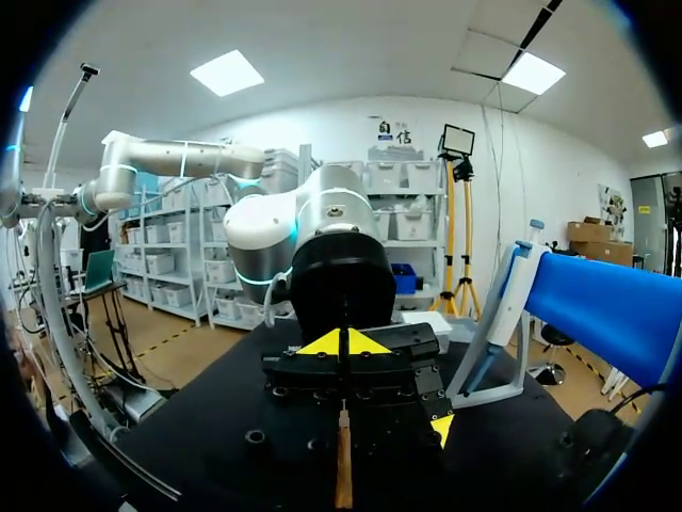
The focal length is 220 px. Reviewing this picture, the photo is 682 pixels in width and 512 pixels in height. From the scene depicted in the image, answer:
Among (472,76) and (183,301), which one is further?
(183,301)

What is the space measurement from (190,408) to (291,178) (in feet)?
6.67

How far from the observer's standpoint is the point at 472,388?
8.25 inches

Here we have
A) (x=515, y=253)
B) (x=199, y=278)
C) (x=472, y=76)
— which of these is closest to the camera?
(x=515, y=253)

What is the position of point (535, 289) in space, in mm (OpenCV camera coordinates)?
(206, 44, 177)

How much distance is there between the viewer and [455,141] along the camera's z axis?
4.584ft

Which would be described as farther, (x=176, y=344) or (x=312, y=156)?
(x=312, y=156)

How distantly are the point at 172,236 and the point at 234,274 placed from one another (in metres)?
0.97

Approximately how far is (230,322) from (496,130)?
376.4 centimetres

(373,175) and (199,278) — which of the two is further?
(199,278)

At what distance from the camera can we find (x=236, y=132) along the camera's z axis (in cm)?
243.3

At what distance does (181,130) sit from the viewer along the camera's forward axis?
234.9cm

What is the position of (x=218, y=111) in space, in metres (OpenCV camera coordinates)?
(-1.632, -1.771, 2.160)

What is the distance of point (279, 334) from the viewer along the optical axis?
59.5 centimetres

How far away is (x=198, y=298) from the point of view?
91.17 inches

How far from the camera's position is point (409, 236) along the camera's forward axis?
1.70 meters

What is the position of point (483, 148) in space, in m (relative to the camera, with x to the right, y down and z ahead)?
(1.587, -1.155, 2.055)

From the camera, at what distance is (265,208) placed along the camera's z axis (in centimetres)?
27.5

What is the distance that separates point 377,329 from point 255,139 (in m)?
2.90

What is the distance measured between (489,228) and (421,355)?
252.1 centimetres

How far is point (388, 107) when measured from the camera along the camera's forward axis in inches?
85.38

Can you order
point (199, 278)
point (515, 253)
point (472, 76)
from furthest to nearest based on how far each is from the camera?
point (199, 278) → point (472, 76) → point (515, 253)

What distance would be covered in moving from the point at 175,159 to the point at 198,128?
310.8 centimetres
